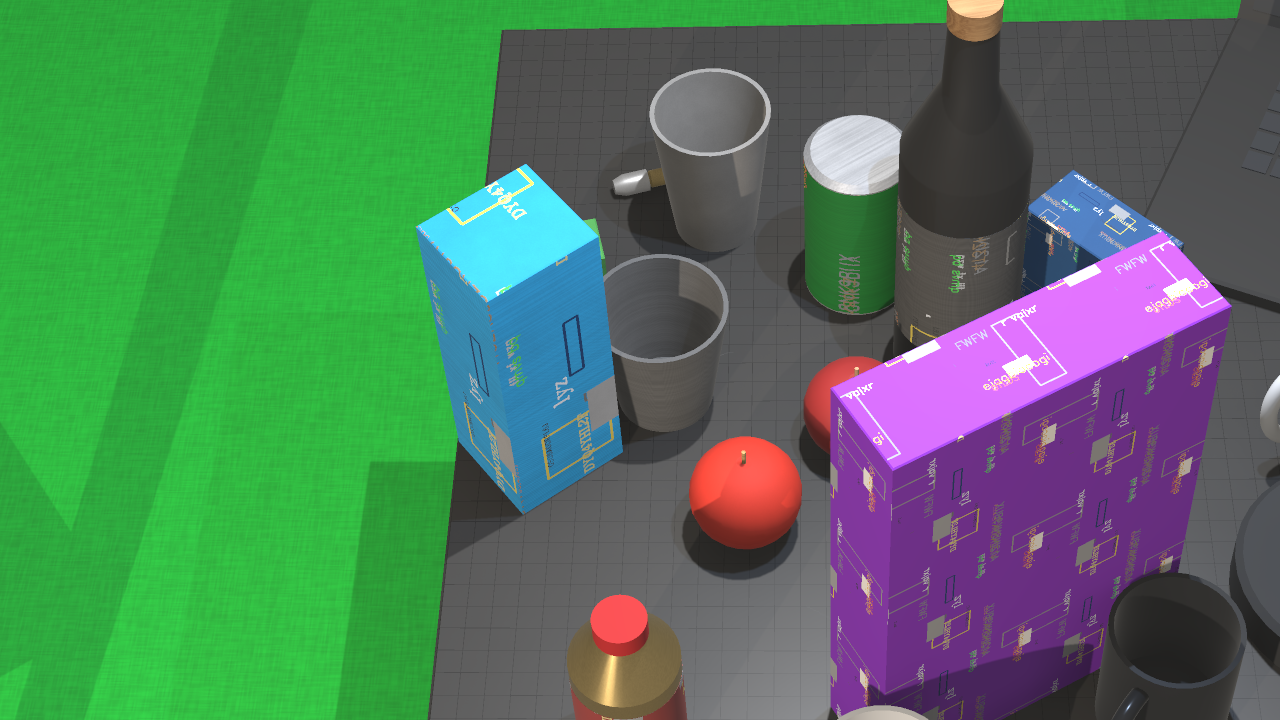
* **nearer of the bottle at (961, 188) and the plug at (638, 181):** the bottle
* **the point at (1216, 657) distance from viewpoint:** 135 cm
* **measured distance the box at (1017, 486) to the bottle at (961, 188):** 24 cm
